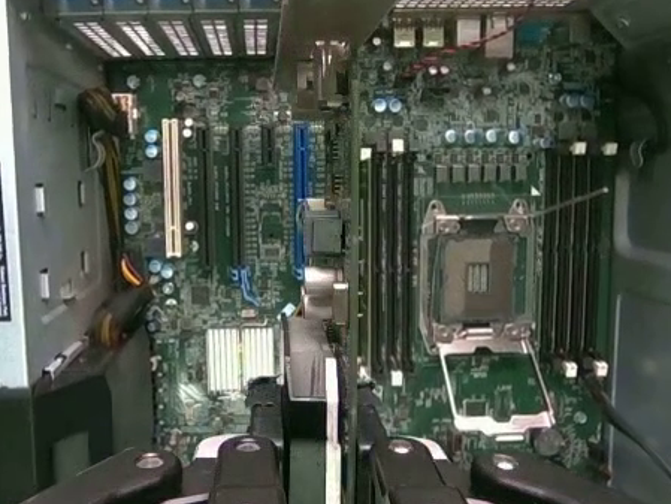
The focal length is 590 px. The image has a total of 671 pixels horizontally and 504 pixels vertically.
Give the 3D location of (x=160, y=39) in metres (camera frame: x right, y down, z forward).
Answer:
(-0.093, -0.114, 0.303)

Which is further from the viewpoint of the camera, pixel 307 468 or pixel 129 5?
pixel 129 5

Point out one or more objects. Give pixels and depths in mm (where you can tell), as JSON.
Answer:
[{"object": "gpu", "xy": [313, 461], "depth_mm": 123}, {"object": "silver metal end bracket", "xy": [316, 72]}]

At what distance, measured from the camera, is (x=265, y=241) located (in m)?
0.379

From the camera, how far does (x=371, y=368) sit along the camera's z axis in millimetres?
393

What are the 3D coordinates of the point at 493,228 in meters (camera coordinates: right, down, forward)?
(0.103, -0.016, 0.396)

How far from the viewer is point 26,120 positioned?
0.231 meters

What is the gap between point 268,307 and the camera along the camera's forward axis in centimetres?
38.4

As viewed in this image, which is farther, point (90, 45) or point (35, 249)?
point (90, 45)

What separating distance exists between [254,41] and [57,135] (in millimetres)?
117

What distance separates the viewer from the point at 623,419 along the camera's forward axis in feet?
1.322

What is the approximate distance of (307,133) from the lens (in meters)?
0.371

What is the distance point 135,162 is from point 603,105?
305 mm

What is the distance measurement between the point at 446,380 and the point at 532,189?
13.8 centimetres

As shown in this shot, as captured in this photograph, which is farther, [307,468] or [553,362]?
[553,362]

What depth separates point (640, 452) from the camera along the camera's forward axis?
0.392 meters

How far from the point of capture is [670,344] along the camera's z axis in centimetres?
35.9

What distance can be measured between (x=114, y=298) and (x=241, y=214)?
9.9 cm
